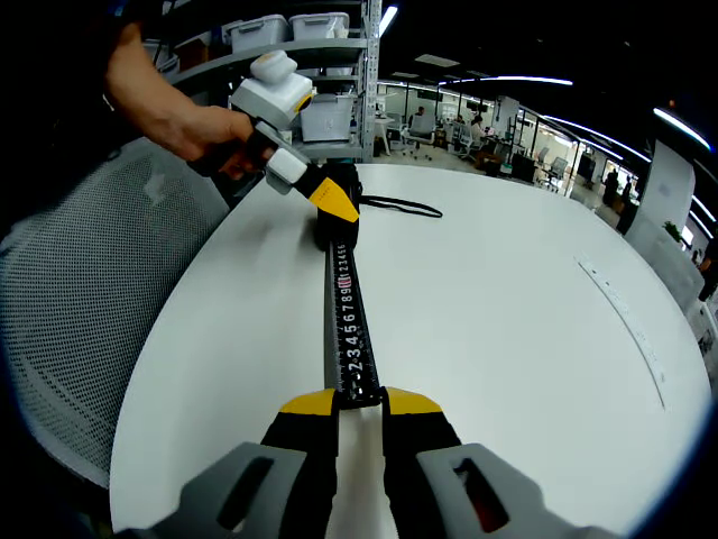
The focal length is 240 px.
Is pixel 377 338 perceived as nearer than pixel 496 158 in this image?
Yes

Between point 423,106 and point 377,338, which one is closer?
point 377,338

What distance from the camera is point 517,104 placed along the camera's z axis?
12.103 feet

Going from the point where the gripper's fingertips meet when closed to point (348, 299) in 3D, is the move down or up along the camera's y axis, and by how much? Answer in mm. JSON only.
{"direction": "up", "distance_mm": 46}

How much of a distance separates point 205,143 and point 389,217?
256 mm

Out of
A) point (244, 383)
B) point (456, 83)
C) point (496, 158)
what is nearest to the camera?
point (244, 383)

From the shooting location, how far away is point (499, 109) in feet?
13.17

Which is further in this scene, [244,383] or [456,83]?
[456,83]

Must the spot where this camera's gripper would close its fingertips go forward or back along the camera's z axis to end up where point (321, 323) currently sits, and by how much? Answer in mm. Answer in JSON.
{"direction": "forward", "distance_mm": 56}

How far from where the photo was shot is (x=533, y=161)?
348.9 cm

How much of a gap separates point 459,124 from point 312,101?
182.10 inches

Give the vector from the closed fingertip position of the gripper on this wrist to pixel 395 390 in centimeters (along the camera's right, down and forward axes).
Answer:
(1.1, -1.0, -2.6)

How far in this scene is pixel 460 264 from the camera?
249 mm

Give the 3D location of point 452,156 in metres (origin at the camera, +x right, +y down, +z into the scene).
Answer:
(1.946, -2.617, 4.406)

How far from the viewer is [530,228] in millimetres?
347

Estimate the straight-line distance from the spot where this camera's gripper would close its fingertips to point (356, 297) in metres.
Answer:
0.07

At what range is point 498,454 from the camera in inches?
3.93

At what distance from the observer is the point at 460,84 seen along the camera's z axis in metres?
4.20

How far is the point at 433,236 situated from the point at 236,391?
27.3 centimetres

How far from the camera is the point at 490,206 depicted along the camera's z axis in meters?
0.40

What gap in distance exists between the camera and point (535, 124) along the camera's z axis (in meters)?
3.74

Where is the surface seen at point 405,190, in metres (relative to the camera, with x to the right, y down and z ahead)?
(0.081, -0.165, 0.424)

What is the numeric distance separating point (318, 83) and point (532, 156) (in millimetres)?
5036

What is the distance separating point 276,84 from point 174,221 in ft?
0.74

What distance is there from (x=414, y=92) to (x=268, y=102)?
6493 mm

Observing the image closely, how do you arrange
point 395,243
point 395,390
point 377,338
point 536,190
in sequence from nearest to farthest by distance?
point 395,390, point 377,338, point 395,243, point 536,190

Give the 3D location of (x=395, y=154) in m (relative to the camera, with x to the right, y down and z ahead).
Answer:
(0.609, -2.299, 3.987)
